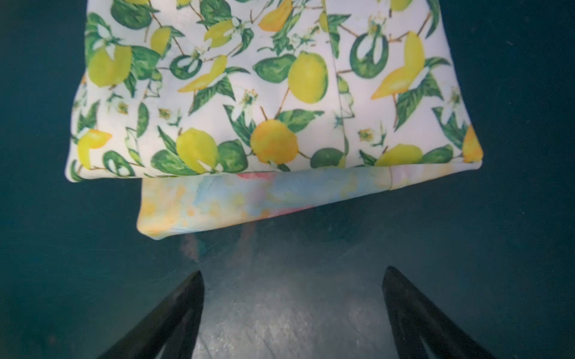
Question: How big is the gap between the gripper tips and the folded pastel yellow-blue skirt near (248,199)? Give it in cm. Use a full sentence.
Answer: Right now, the folded pastel yellow-blue skirt near (248,199) is 5.5 cm from the gripper tips.

Question: How far ahead of the fingertips is the folded cream lemon-print skirt near (273,87), measured along the gripper's pointing direction? Give it in cm. Use a full sentence.
Answer: In the pointing direction, the distance still to close between the jaws and the folded cream lemon-print skirt near (273,87) is 5.6 cm.

Question: Alignment to the folded cream lemon-print skirt near (273,87), two components please: lateral and vertical. Give it in cm. Use a full sentence.
Answer: Centering the claw on the folded cream lemon-print skirt near (273,87) means moving it 0.8 cm to the left and 7.8 cm up.

